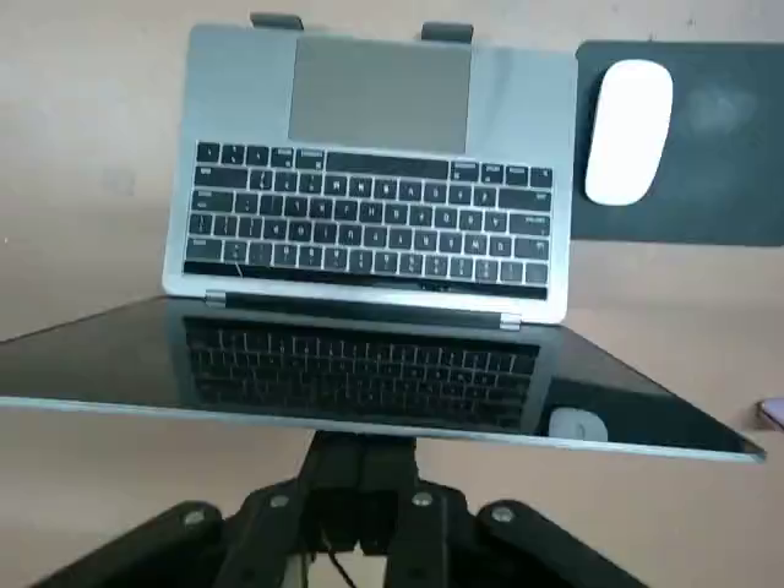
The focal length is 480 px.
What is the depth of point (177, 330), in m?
0.274
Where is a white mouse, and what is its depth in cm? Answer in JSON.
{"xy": [635, 94], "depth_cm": 37.2}
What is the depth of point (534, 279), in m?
0.355
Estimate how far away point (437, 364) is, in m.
0.240
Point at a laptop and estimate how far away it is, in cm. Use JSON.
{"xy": [355, 170], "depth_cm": 35.9}
